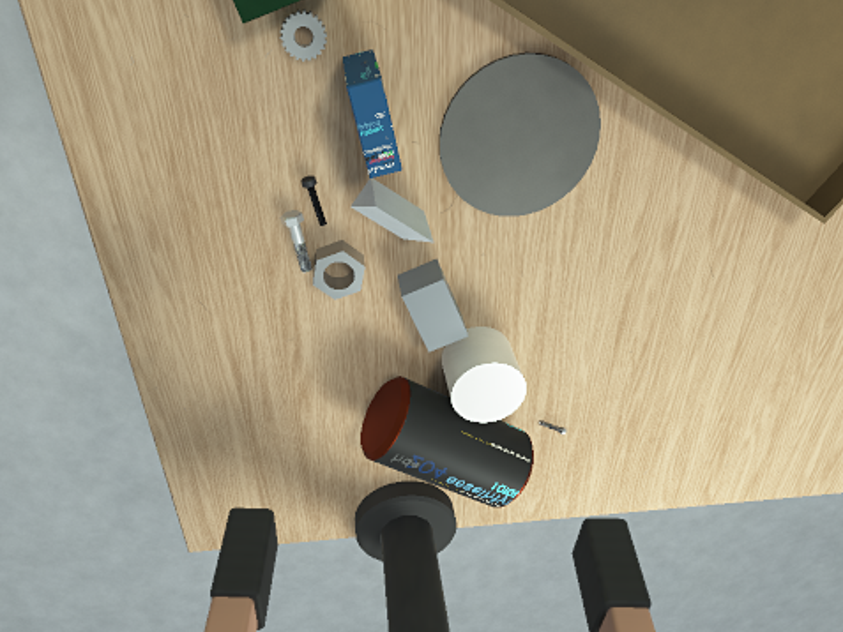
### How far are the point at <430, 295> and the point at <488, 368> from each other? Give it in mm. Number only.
66

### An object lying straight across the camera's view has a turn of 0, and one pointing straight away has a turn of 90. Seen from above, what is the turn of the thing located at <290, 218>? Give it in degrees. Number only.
81

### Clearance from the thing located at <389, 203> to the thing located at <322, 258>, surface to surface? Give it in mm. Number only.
22

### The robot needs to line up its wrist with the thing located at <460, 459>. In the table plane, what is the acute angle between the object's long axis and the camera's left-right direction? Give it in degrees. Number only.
33

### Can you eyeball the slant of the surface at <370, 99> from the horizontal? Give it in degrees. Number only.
0

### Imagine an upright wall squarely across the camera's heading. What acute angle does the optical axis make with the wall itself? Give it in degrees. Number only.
33

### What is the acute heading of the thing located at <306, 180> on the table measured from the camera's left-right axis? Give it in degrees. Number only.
77

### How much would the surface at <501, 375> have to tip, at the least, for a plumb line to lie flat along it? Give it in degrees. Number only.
89

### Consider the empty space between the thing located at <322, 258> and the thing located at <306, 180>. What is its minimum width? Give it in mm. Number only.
16

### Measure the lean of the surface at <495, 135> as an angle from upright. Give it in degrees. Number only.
90

